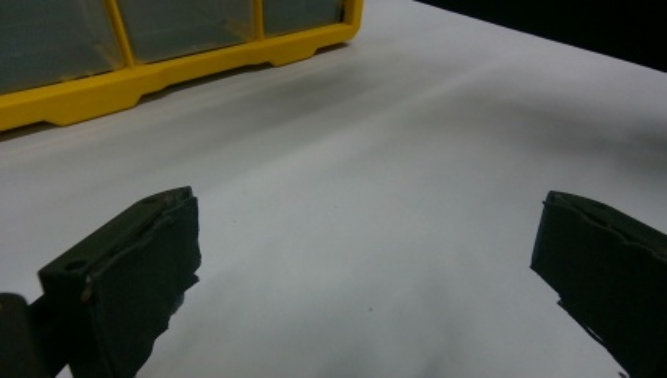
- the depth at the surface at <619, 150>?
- ~11.1 inches
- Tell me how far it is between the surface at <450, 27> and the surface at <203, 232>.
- ~19.1 inches
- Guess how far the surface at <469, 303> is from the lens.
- ~6.5 inches
